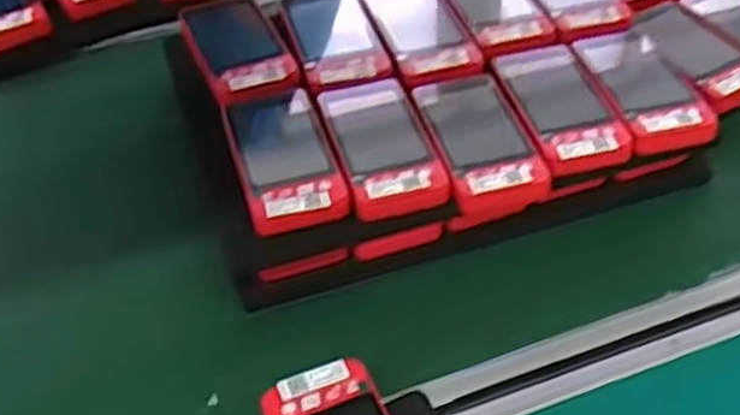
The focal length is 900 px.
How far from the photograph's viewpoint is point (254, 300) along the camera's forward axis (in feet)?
1.886

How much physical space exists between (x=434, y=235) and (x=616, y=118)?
0.145 meters

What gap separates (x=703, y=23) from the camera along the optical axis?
72.2cm

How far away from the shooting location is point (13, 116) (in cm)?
72.5

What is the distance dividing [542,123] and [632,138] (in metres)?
0.060

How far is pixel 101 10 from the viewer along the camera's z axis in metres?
0.744

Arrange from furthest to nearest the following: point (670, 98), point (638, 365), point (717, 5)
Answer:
point (717, 5) > point (670, 98) > point (638, 365)

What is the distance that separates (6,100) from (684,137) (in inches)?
20.41

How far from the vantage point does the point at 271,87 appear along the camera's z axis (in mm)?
630

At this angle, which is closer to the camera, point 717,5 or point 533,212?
point 533,212

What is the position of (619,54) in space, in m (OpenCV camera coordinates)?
(0.180, -0.110, 0.648)

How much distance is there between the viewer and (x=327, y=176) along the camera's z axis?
57.0 centimetres

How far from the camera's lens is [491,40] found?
65.9cm

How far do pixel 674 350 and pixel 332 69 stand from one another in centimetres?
29.5

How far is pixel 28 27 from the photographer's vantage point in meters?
0.722

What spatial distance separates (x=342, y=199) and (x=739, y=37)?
1.173 feet

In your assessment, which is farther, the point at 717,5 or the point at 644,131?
the point at 717,5

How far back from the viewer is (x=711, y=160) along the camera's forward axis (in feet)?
2.075

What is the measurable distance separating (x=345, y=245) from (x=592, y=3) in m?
0.278

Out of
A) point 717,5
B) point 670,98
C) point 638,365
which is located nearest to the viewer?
point 638,365

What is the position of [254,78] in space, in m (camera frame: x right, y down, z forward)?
(-0.080, -0.090, 0.630)

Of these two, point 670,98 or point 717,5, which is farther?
point 717,5

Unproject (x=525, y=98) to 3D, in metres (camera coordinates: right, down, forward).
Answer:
(0.109, -0.076, 0.628)
